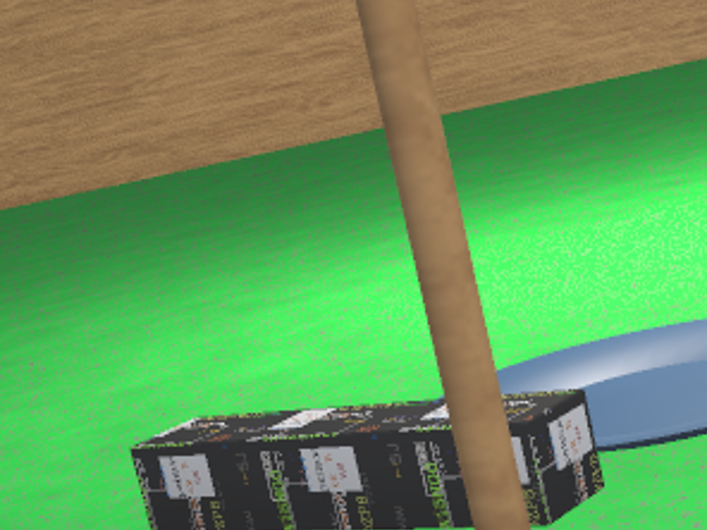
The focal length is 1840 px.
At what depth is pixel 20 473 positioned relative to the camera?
1013mm

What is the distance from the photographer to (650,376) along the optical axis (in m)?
0.875

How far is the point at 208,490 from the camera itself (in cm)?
77.9

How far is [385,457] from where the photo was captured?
28.28 inches

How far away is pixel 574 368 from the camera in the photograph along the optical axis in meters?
0.903

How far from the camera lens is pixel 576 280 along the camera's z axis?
1.234m

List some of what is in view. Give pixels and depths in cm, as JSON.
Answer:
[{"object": "box", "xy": [357, 466], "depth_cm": 72.8}]
